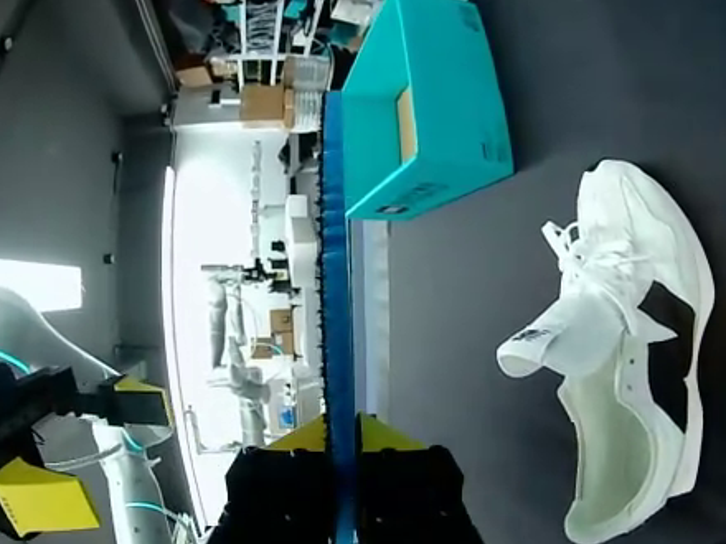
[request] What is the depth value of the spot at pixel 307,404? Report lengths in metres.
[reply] 4.00
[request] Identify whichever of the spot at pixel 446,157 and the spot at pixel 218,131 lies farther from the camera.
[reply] spot at pixel 218,131
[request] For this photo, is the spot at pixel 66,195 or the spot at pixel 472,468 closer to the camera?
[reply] spot at pixel 472,468
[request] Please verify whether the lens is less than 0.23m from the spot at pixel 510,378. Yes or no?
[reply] No
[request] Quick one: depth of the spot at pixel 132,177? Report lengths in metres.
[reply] 4.04
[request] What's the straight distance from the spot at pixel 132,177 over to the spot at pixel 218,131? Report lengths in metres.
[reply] 1.43
